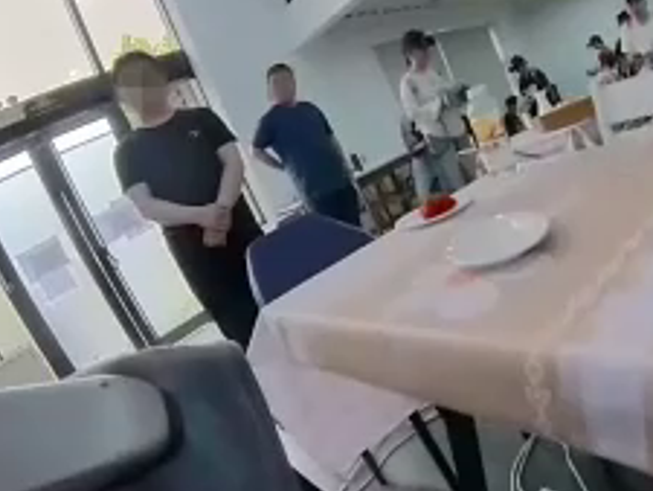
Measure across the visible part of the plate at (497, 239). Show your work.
Physical size: about 11.9 cm
Opposite edges: (450, 256), (549, 223)
Size in the image = sqrt((549 - 450)^2 + (256 - 223)^2) = 104 px
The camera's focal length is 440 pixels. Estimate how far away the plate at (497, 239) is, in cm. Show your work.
Distance = focal length * physical size / size in the image = 440 * 11.9 / 104 = 50.3 cm
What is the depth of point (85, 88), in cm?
355.5
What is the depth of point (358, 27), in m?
4.98
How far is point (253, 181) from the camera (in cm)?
439.1
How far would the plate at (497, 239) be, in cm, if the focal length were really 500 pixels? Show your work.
Distance = focal length * physical size / size in the image = 500 * 11.9 / 104 = 57.2 cm
